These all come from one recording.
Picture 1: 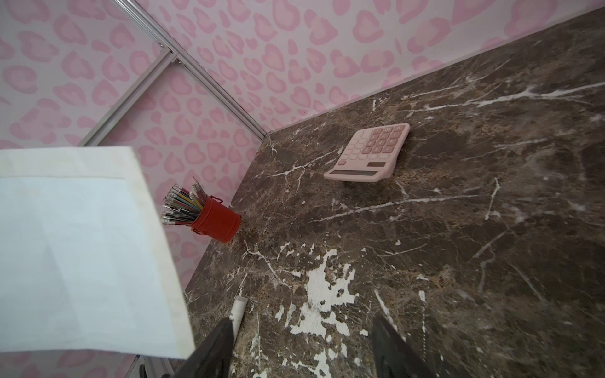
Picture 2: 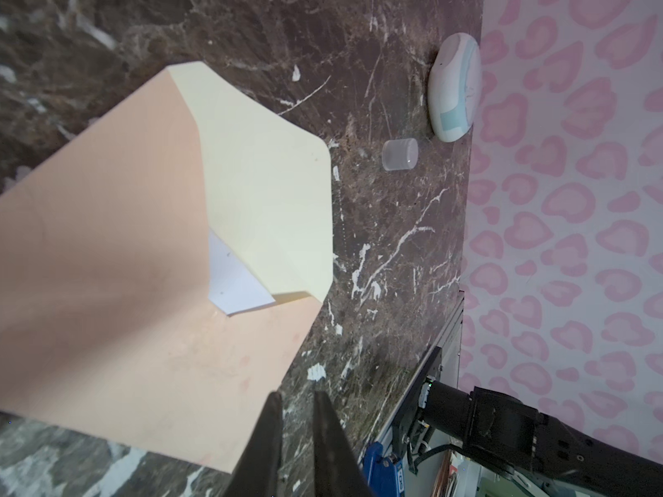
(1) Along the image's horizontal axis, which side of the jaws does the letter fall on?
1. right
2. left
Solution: 2
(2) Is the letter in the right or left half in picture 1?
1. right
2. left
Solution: 2
